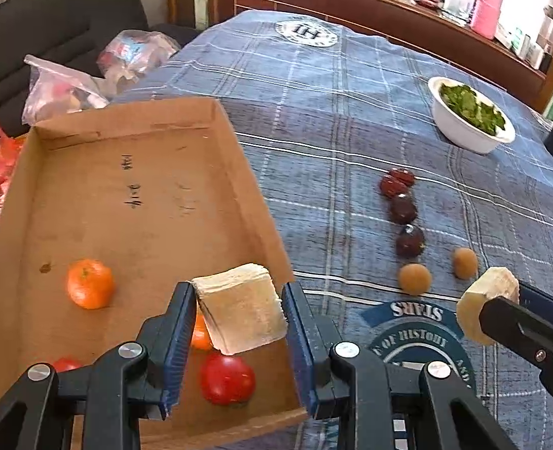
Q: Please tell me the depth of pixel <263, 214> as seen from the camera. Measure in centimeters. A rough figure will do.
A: About 23 cm.
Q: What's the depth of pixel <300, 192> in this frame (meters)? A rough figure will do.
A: I'd say 0.29 m.
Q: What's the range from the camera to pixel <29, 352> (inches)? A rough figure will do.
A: It's about 6 in away.
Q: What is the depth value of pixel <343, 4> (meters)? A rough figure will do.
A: Approximately 0.73 m.
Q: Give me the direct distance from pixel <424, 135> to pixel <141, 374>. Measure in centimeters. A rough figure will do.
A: 42 cm
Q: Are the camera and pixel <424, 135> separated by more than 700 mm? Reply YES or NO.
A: NO.
